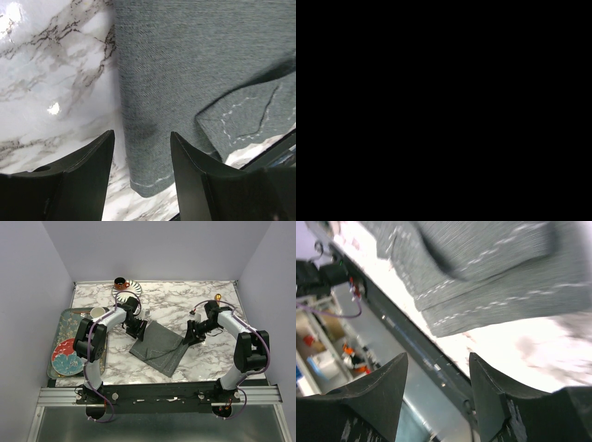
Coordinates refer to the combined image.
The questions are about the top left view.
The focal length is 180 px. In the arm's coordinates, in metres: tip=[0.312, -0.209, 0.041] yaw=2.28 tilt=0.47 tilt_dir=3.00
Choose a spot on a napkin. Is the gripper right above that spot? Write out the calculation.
Napkin: pixel (185, 69)
Going straight down, the gripper lands at: (136, 126)
Offset right in the picture ≈ 0.048 m
Offset up in the picture ≈ 0.043 m
Picture right, in the arm's axes = (cos(yaw), sin(yaw)) = (cos(2.28), sin(2.28)) = (-0.651, 0.759)
Picture up, in the arm's axes = (-sin(yaw), cos(yaw)) = (-0.759, -0.651)
Move = offset right × picture right + offset up × picture up = 0.048 × (-0.651, 0.759) + 0.043 × (-0.759, -0.651) = (-0.064, 0.008) m
Goal = tip + move = (0.312, -0.209) + (-0.064, 0.008) = (0.248, -0.201) m
Length of the move = √((-0.064)² + 0.008²) = 0.064 m
Lined up (within 0.02 m)? 0.064 ≥ 0.02, so no
